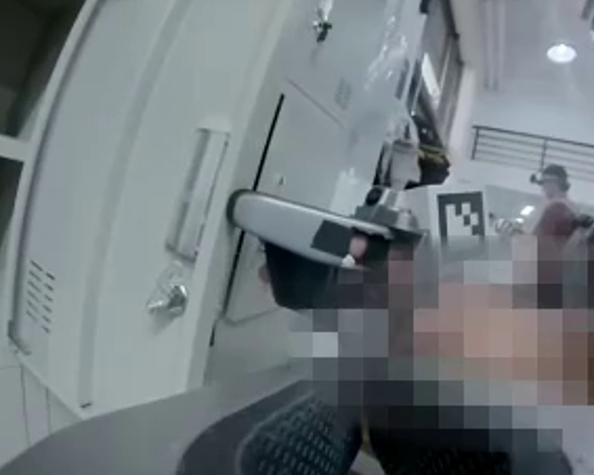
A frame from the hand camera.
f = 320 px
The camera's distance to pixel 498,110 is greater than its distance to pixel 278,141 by four hundred forty-four centimetres.
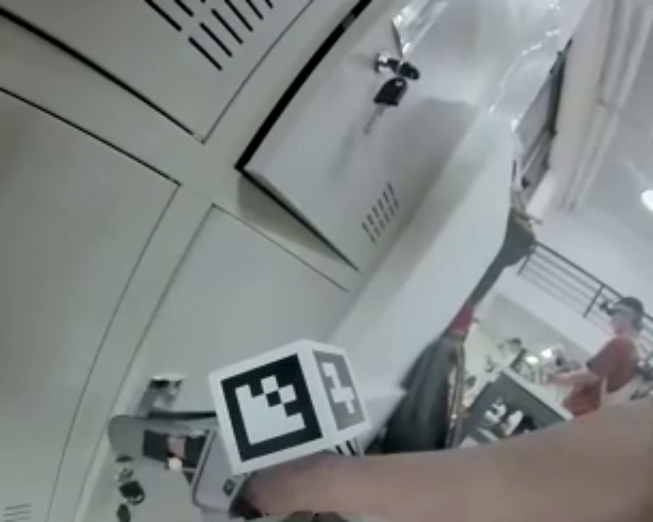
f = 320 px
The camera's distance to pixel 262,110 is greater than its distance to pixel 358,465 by seven centimetres.
